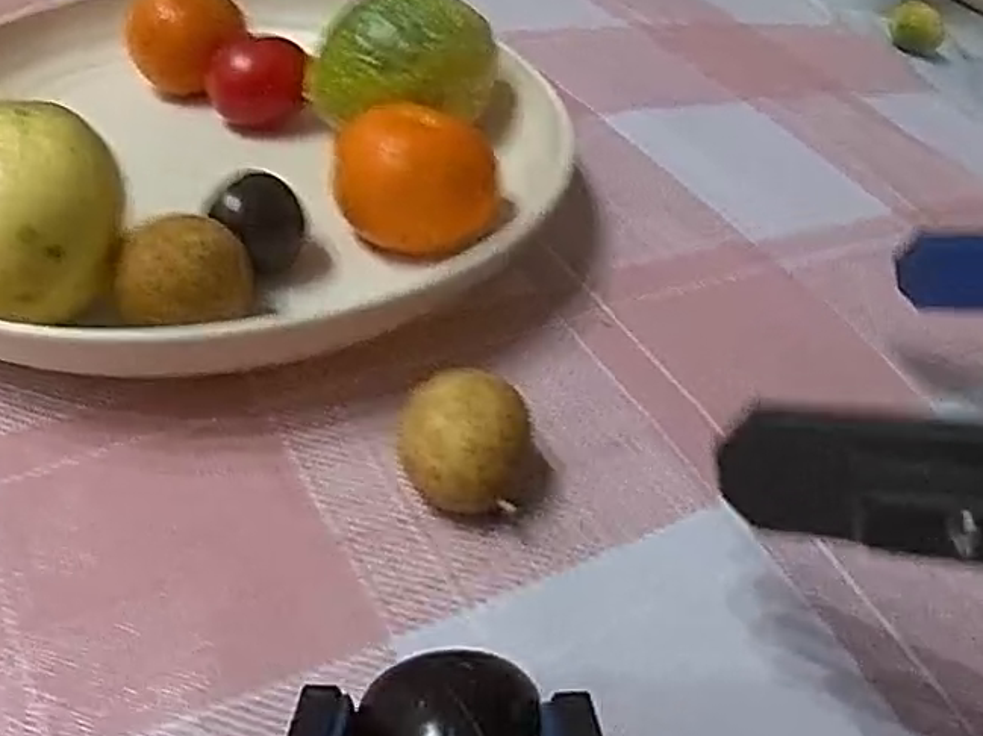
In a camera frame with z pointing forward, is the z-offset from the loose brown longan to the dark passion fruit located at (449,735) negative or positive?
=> negative
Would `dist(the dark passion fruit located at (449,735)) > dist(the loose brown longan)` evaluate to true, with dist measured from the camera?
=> no
